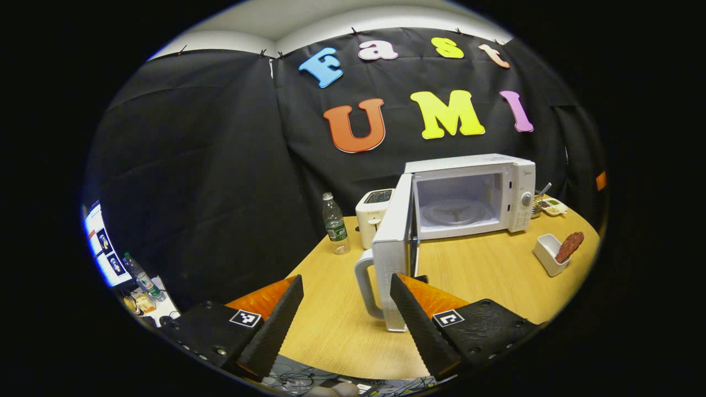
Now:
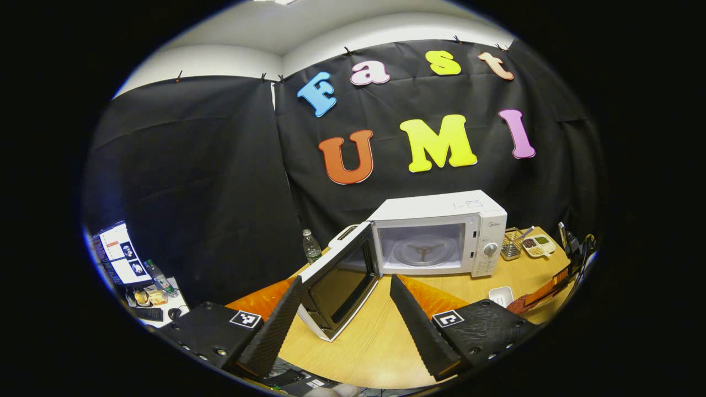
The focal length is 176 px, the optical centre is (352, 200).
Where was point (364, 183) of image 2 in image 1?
[375, 151]
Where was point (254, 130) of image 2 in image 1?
[252, 100]
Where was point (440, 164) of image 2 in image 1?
[452, 132]
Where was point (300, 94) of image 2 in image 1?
[302, 67]
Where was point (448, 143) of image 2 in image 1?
[458, 114]
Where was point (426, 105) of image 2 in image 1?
[434, 80]
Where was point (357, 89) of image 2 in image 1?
[365, 63]
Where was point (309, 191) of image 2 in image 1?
[313, 162]
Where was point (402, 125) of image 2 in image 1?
[413, 96]
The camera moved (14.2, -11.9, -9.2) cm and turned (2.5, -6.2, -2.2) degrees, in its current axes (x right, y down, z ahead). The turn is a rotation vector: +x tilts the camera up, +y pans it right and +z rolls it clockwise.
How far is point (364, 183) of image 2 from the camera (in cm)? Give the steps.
Match in image 1: (375, 151)
Lens distortion: too large to triangulate
Depth by eye ≈ 86.0 cm
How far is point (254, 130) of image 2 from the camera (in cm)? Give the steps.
Match in image 1: (252, 100)
Lens distortion: too large to triangulate
Depth by eye ≈ 83.1 cm
